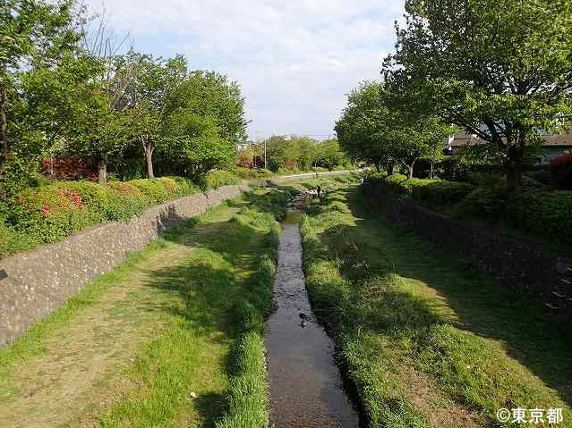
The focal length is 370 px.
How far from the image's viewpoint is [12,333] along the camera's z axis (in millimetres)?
10099

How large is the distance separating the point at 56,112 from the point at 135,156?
1982 centimetres

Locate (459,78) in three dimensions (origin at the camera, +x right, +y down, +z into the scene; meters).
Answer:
(7.25, -5.68, 15.49)

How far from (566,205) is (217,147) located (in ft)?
91.4

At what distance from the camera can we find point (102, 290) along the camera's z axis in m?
14.6

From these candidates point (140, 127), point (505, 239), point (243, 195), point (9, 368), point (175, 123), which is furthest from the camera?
point (243, 195)

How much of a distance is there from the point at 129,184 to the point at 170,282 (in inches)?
367

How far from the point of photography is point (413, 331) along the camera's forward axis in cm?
1107

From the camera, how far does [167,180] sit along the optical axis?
28.8m

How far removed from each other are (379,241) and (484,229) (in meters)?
7.76

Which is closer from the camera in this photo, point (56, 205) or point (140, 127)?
point (56, 205)

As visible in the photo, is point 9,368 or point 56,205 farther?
point 56,205

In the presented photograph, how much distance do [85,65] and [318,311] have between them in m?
13.4

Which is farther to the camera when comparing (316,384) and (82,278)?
(82,278)

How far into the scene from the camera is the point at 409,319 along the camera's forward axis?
38.4 feet

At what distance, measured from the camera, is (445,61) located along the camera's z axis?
15588mm

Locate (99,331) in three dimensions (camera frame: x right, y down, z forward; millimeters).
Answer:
(-5701, 3617, 11336)

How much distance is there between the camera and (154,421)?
25.8 feet

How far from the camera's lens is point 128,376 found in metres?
9.19

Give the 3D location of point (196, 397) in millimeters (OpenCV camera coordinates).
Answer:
(-2160, 4425, 8934)

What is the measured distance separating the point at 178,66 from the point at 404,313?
86.8 ft

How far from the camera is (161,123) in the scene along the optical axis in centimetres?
2995

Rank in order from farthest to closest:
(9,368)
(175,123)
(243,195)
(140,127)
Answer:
(243,195) > (175,123) > (140,127) > (9,368)
